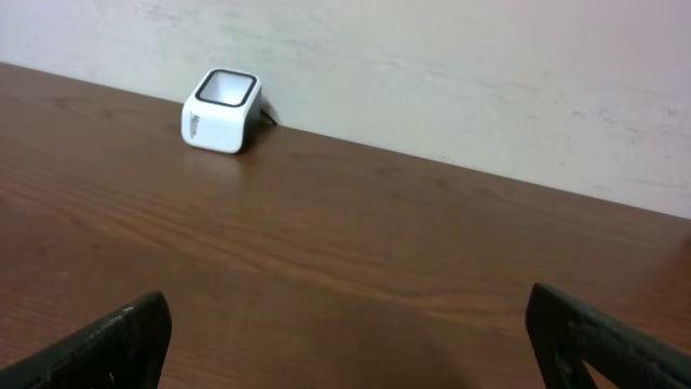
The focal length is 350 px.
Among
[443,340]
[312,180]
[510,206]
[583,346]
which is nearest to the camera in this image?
[583,346]

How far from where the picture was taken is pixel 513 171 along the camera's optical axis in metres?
0.607

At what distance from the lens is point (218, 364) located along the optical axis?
0.802ft

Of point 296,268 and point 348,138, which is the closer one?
point 296,268

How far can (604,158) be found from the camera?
57.4 centimetres

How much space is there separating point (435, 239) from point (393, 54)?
11.86 inches

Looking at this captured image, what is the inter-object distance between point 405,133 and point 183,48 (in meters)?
0.404

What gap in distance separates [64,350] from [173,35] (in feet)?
2.088

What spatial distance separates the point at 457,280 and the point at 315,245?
0.152m

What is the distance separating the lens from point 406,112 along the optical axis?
58.7 cm

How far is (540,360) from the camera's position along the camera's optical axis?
3.55 inches

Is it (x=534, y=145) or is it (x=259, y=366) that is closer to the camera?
(x=259, y=366)

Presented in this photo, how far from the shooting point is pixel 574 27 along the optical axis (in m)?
0.494

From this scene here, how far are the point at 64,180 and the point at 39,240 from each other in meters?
0.103

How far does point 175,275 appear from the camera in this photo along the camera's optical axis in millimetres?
304

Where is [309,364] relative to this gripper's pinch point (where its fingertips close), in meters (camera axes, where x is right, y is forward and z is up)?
(-0.024, 0.162, -0.091)

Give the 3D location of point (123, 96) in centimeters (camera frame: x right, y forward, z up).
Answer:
(-38.8, 61.6, 17.1)

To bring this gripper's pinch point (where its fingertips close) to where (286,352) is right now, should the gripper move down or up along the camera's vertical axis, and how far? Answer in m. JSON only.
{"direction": "down", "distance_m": 0.085}

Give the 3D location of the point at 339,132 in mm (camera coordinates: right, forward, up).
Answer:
(-5, 620, 107)

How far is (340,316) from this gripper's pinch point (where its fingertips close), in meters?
0.215

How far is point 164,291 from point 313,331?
128 millimetres

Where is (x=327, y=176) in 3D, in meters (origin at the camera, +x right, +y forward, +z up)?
(-0.021, 0.503, 0.023)

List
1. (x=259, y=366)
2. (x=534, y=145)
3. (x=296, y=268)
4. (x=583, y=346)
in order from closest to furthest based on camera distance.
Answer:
(x=583, y=346), (x=259, y=366), (x=296, y=268), (x=534, y=145)

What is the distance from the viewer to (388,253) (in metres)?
0.380

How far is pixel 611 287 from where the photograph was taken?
1.315 feet

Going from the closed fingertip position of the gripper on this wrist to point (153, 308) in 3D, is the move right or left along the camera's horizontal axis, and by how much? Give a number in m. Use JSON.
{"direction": "left", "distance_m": 0.046}

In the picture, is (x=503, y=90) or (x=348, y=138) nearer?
(x=503, y=90)
